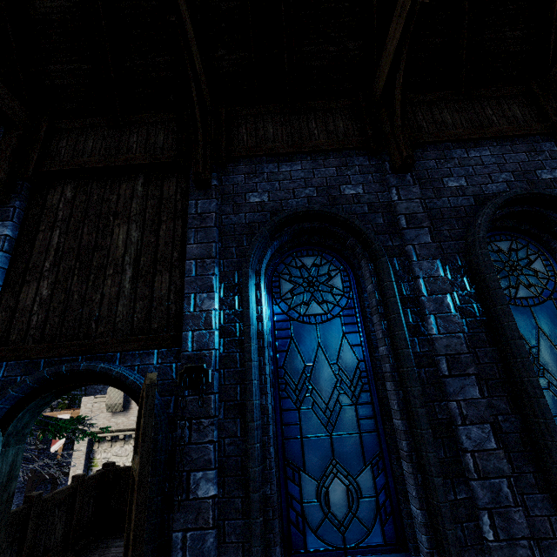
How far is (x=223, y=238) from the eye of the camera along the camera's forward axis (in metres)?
3.95

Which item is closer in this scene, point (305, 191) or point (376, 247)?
point (376, 247)

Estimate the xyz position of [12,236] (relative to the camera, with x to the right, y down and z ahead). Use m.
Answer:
(-3.87, -0.61, 4.05)

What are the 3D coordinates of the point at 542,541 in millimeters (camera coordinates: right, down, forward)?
(2529, 2520, 2666)

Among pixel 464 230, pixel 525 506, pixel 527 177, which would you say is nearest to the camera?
pixel 525 506

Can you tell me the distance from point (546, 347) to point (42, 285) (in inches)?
270

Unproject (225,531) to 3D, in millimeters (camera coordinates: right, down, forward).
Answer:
(-520, 2495, 2748)

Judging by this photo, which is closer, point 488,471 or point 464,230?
point 488,471

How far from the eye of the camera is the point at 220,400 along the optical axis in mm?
3182

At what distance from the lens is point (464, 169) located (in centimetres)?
430

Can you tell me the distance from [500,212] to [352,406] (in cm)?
339

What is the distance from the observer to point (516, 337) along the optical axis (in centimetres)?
310

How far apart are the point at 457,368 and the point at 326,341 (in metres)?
1.52

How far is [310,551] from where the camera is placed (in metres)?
2.99

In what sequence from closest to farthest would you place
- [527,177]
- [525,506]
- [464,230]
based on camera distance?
[525,506] → [464,230] → [527,177]

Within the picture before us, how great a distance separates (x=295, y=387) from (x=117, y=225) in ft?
11.3

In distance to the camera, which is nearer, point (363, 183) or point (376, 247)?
point (376, 247)

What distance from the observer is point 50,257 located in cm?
398

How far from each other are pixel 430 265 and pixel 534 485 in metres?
2.49

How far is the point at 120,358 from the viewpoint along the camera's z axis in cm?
348

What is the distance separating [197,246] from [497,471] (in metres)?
4.22

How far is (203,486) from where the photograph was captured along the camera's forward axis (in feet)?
9.29

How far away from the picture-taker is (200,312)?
3.49 meters
